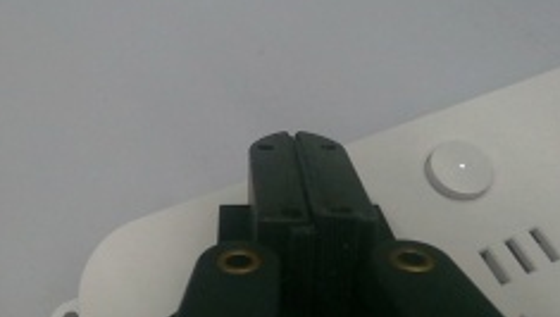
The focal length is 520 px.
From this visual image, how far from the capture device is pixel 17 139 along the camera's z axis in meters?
0.158

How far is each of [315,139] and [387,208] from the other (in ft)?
0.093

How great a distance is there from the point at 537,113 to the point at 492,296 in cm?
5.3

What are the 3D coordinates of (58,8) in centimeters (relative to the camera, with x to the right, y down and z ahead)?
(-8.6, -5.8, 19.1)

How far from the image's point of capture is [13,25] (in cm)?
18.6

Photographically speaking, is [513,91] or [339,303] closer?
[339,303]

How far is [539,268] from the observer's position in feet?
0.367

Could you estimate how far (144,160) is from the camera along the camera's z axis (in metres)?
0.157

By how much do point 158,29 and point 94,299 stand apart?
11.5 centimetres

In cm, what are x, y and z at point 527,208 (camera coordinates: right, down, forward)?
(5.4, 1.1, 11.9)

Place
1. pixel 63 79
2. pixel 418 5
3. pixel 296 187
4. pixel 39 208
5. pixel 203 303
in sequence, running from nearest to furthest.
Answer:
1. pixel 203 303
2. pixel 296 187
3. pixel 39 208
4. pixel 63 79
5. pixel 418 5

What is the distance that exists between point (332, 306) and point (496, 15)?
16.2cm

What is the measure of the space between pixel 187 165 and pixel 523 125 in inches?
3.62

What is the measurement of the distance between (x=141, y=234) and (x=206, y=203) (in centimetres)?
1.5

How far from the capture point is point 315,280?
0.249ft

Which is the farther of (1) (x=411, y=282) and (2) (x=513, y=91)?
(2) (x=513, y=91)

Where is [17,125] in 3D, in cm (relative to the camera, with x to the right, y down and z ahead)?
(-8.5, -1.1, 16.1)

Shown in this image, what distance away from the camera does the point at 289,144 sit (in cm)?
9.8

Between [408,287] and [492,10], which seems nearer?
[408,287]

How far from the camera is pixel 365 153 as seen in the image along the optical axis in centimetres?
12.5

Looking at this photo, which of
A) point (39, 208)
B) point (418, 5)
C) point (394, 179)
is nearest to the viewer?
point (394, 179)

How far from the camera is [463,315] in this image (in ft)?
0.203

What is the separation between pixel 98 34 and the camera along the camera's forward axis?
7.28 inches
